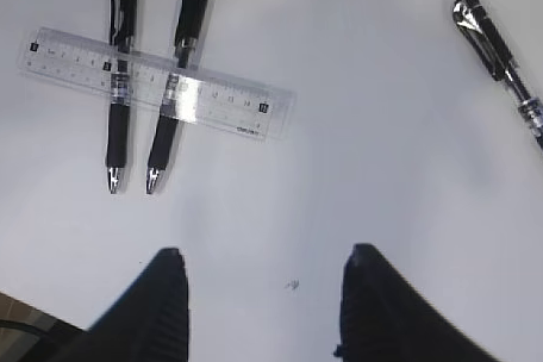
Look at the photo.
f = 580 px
What lateral and vertical jog brings the TCP onto the line toward the pen at 470,17?
(A) right 118 mm, up 3 mm
(B) left 118 mm, up 3 mm
A
How far ahead along the tool axis is the pen at 470,17 from the TCP?
(A) 83 mm
(B) 133 mm
(C) 212 mm
C
